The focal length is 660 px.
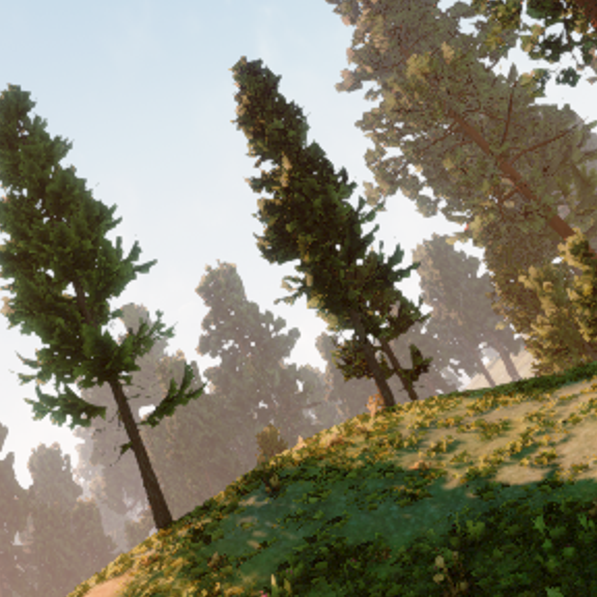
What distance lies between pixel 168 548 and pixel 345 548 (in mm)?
4619

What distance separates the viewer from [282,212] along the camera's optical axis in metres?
26.1

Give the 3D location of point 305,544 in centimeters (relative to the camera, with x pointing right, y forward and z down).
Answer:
(5, 1489, 497)

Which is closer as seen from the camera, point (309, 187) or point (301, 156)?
point (309, 187)

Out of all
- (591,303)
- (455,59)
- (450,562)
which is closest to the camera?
(450,562)

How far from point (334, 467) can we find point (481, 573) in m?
6.07

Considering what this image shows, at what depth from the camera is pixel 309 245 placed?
2460 centimetres

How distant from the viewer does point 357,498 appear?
52.4ft

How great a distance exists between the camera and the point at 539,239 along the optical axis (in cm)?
7163

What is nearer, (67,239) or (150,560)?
(150,560)

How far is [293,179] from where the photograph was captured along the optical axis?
25663mm

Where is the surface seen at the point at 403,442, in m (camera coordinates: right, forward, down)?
(2.52, 17.75, 3.44)

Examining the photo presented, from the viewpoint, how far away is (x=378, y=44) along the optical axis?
71.4 m

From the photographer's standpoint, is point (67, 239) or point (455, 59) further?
point (455, 59)

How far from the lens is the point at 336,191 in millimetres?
26630

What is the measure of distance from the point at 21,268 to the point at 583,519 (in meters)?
17.4

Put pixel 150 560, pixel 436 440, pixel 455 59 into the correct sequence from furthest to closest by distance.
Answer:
pixel 455 59 > pixel 436 440 > pixel 150 560

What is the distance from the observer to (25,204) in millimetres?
21496

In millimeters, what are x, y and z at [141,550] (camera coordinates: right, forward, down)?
(-4058, 17610, 6170)

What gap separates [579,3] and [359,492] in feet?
85.2

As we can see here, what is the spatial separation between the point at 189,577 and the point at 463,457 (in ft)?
21.7

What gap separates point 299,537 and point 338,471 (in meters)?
2.52

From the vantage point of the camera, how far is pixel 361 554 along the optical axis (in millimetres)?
13962
